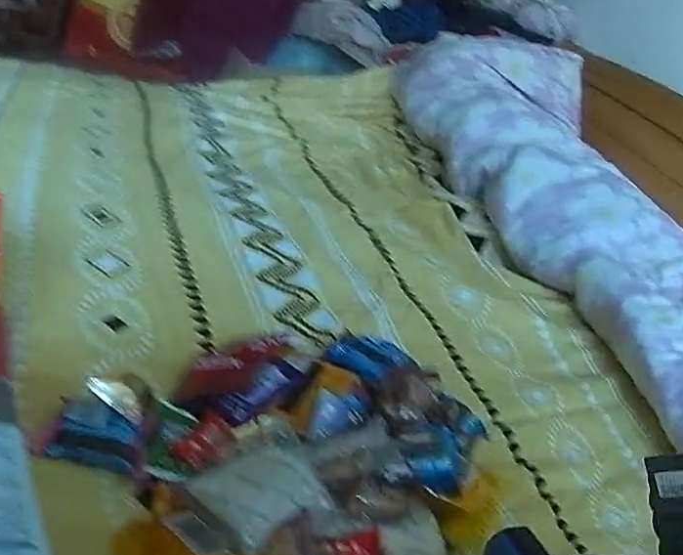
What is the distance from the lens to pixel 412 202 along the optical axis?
112.7 centimetres

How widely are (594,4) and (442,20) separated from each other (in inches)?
18.35

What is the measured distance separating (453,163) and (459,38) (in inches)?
13.98

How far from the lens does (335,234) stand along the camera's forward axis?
35.30 inches

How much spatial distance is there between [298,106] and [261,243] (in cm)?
70.8

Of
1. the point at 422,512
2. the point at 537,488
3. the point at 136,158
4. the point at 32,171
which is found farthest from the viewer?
the point at 136,158

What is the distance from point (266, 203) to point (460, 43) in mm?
684

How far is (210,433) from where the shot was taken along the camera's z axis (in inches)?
16.16

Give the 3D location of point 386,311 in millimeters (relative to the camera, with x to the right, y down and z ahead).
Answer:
(57, 42, 761)

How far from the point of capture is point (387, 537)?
15.70 inches

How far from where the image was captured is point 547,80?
4.134ft

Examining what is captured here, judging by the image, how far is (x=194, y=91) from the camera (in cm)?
128.8

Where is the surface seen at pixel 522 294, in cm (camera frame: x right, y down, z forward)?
(28.7, 2.0, 92.0)

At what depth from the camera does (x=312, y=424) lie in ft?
1.424

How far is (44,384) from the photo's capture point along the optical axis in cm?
41.7

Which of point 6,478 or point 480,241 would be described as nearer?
point 6,478

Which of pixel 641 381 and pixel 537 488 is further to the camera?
pixel 641 381

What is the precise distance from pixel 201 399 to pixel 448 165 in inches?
33.94

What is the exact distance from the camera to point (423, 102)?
125.8 centimetres

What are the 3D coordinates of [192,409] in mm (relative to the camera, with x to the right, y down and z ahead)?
(-114, 102, 446)

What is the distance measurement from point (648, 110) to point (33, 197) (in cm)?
137.2

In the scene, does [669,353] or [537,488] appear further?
[669,353]

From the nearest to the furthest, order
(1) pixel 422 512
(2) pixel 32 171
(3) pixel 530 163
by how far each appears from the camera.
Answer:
(1) pixel 422 512
(2) pixel 32 171
(3) pixel 530 163
